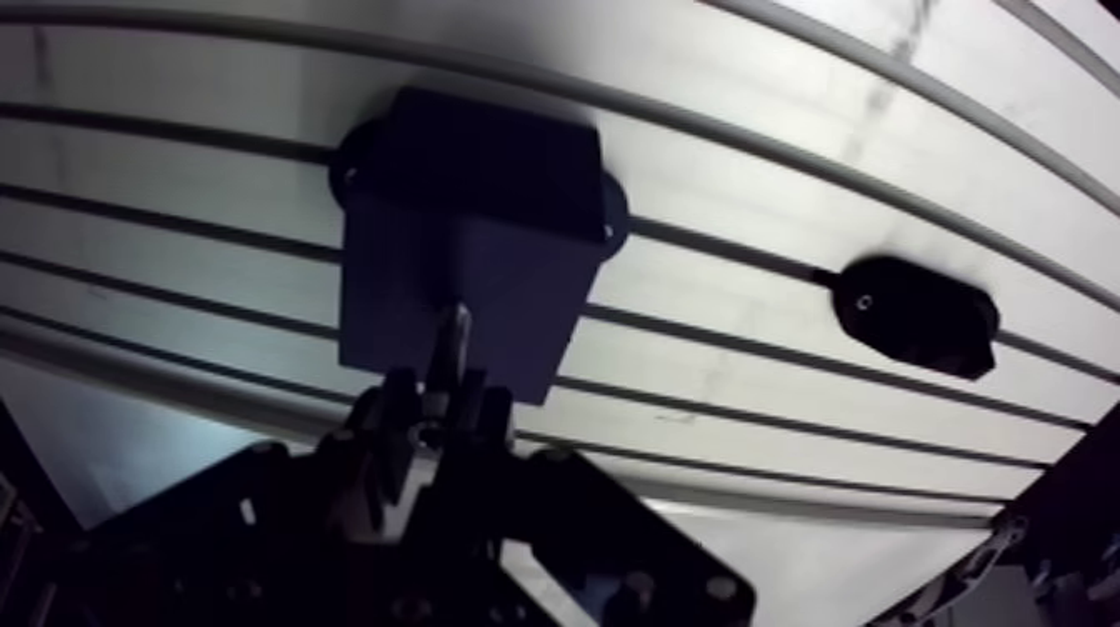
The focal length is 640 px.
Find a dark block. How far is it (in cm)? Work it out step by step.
Position in the image: (475, 185)
Edge pixels: (348, 220), (595, 270)
Apparent size = √((595 - 348)² + (270 - 220)²) = 252 px
Physical size ≈ 7.2 cm
Distance from the camera = focal length · physical size / apparent size = 640 · 7.2 / 252 = 18.3 cm
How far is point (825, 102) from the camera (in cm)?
21.1
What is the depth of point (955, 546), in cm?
43.9
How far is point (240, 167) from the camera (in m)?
0.237
